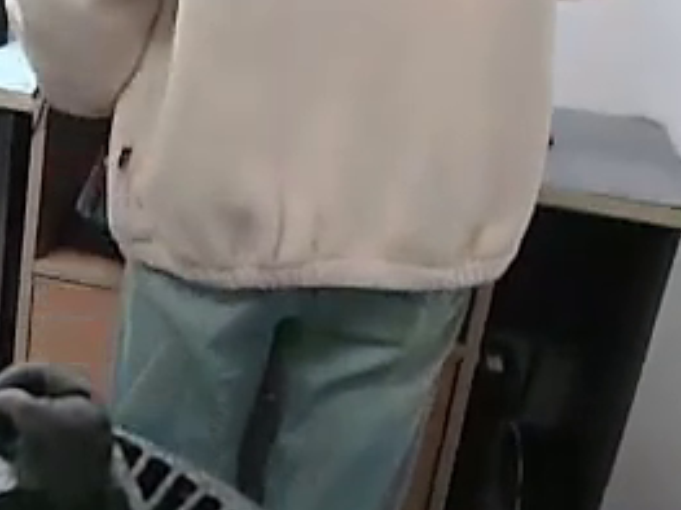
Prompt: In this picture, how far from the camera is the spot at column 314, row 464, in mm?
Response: 1053mm

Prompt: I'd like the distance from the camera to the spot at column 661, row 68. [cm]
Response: 184.8cm

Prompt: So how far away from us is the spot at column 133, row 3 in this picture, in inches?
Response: 35.9in

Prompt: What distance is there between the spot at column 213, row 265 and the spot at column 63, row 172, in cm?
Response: 69.4cm

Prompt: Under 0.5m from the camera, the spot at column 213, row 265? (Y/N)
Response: N

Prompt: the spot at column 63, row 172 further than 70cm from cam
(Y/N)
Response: Y

